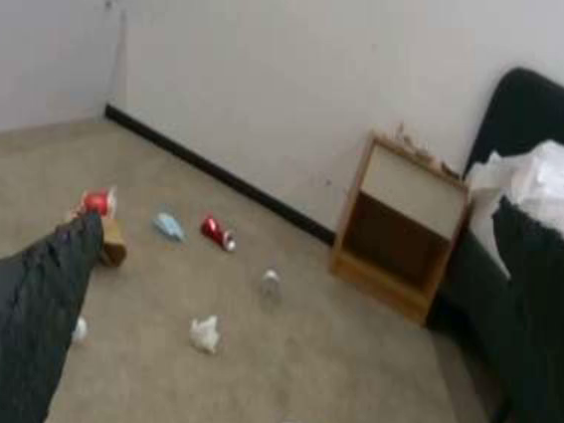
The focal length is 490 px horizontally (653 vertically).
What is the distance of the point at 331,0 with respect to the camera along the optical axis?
2094 mm

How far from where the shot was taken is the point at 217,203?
1.977 metres

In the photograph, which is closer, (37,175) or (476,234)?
(37,175)

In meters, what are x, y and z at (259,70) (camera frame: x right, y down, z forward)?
(-0.105, -0.473, 2.176)

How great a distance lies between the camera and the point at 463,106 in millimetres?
2077

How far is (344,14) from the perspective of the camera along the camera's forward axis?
6.869 feet

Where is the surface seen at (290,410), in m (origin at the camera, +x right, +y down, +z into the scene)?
(0.019, 0.338, 1.085)

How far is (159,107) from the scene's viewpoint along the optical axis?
7.357 ft

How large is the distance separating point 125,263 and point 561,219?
1112 mm

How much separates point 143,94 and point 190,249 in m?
0.941

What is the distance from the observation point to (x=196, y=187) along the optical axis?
2.025 m

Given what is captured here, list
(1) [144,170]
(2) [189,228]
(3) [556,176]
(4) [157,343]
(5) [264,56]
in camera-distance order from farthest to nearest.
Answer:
1. (5) [264,56]
2. (1) [144,170]
3. (2) [189,228]
4. (3) [556,176]
5. (4) [157,343]

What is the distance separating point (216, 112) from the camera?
2.218m

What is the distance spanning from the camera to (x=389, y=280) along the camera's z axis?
191.5 cm

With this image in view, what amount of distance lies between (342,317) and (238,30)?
3.608 feet

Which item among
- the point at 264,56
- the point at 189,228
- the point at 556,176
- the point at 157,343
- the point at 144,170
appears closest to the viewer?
the point at 157,343

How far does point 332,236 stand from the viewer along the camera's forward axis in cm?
221.1

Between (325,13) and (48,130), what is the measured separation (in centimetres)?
118.8

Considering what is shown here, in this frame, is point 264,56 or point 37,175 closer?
point 37,175

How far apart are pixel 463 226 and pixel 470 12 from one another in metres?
0.676

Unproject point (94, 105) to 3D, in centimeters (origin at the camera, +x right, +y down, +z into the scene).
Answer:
(-84.5, -36.0, 215.2)

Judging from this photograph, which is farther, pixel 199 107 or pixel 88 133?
pixel 199 107

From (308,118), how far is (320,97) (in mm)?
89
